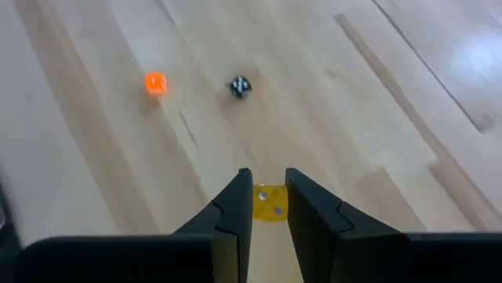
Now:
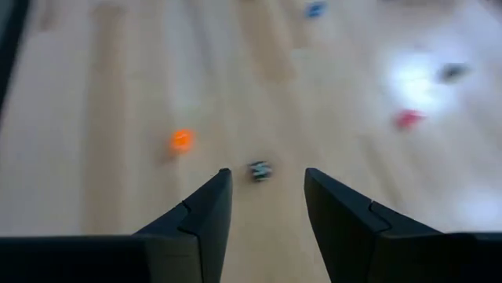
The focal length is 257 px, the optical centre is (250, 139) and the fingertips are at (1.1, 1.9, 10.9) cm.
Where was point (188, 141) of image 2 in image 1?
[164, 82]
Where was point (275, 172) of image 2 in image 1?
[255, 85]
